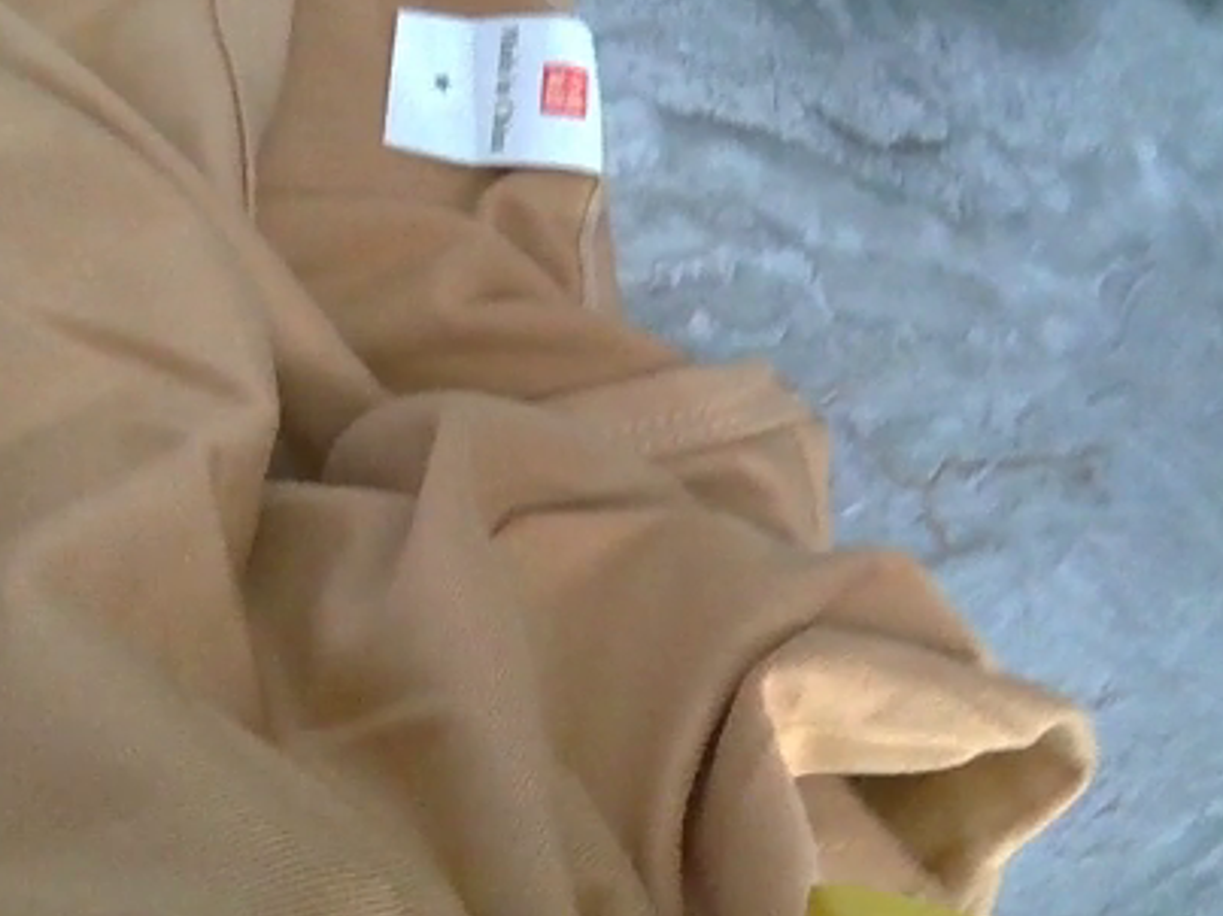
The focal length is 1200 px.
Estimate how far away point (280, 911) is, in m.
0.077
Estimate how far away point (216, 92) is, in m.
0.170
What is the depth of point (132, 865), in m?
0.080
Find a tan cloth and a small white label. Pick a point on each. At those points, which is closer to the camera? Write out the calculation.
Tan cloth: pixel (150, 517), depth ≈ 10.7 cm
Small white label: pixel (487, 92), depth ≈ 19.6 cm
Depths: 10.7 < 19.6
Closer: tan cloth
